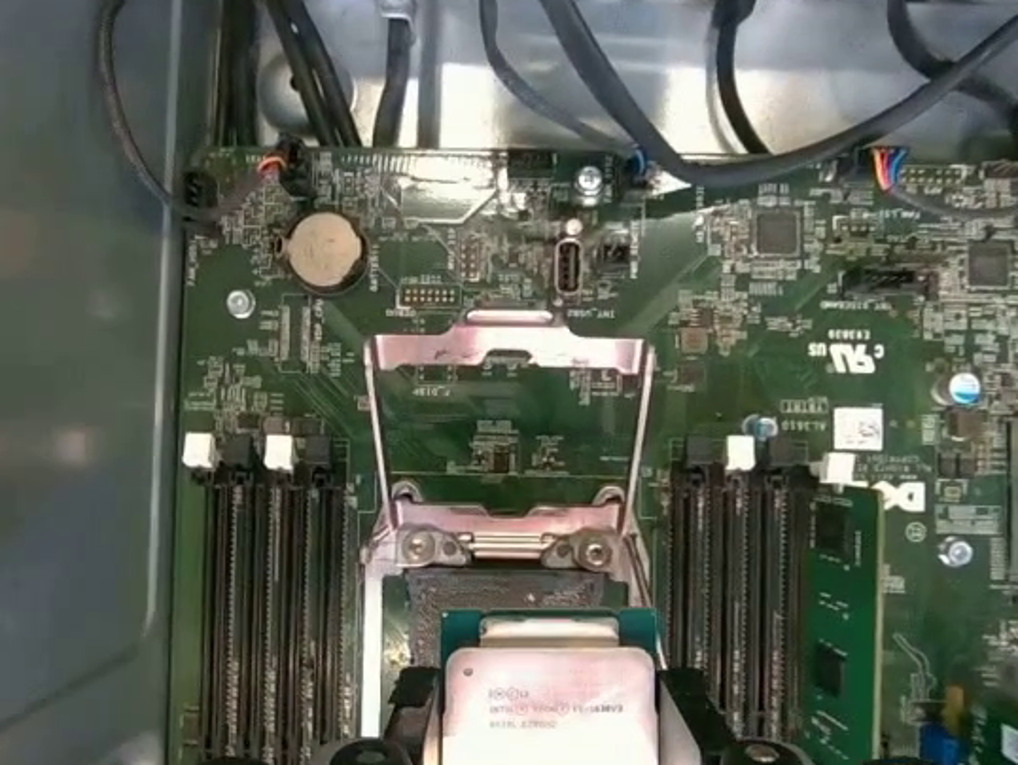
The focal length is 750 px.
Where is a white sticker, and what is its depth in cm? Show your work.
Position in the image: (856, 425)
Endpoints: (833, 429), (882, 429)
Apparent span = 882 - 833 = 49 px
True span ≈ 1.3 cm
Distance from the camera = focal length * true span / apparent span = 750 * 1.3 / 49 = 19.9 cm
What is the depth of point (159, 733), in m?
0.200
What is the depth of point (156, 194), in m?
0.181
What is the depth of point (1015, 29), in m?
0.185
